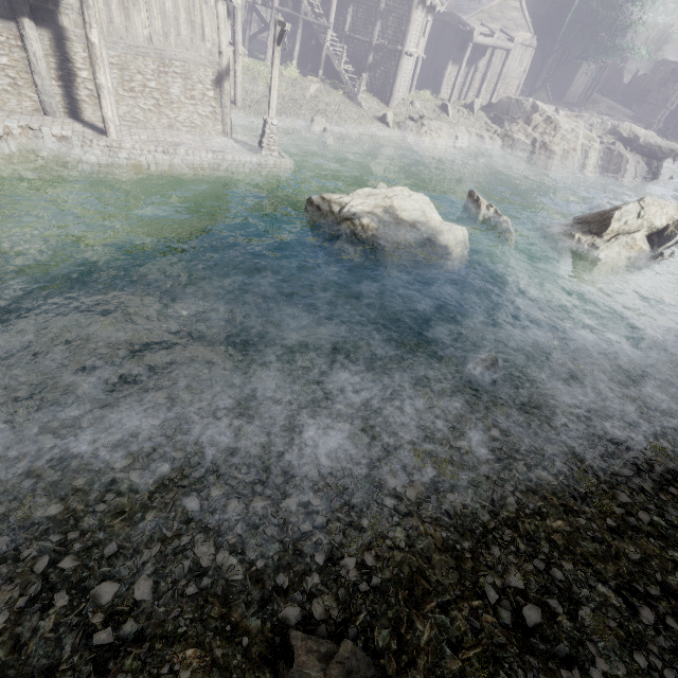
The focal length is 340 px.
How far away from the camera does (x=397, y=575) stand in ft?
15.1

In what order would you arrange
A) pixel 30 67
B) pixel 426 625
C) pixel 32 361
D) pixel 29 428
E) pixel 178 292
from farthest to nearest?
pixel 30 67
pixel 178 292
pixel 32 361
pixel 29 428
pixel 426 625

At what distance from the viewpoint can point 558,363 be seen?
9742mm

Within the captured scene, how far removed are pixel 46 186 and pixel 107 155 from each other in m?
2.56

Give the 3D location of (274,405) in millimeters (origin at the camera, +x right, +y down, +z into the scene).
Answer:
(-1322, 1366, 6992)

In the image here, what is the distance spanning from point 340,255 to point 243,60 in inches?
928

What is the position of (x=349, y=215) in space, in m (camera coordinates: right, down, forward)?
(0.36, -4.47, 12.29)

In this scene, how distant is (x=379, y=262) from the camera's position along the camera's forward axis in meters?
12.5

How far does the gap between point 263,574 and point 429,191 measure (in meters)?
20.6

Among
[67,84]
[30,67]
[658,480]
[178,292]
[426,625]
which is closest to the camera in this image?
[426,625]

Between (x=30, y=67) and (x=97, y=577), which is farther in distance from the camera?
(x=30, y=67)

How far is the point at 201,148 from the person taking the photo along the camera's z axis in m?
15.0

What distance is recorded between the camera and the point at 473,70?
31344mm

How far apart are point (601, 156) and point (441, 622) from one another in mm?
43388

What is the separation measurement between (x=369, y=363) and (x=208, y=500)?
4.71m

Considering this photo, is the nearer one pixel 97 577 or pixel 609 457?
pixel 97 577

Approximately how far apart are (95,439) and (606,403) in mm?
11096

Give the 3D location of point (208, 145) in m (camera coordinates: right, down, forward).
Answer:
(-6.11, -9.04, 15.84)

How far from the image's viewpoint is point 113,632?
3.81m

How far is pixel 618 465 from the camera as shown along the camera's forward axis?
6.72m

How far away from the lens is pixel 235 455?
591 cm

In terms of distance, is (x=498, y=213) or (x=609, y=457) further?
(x=498, y=213)

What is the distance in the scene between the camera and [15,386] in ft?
21.3
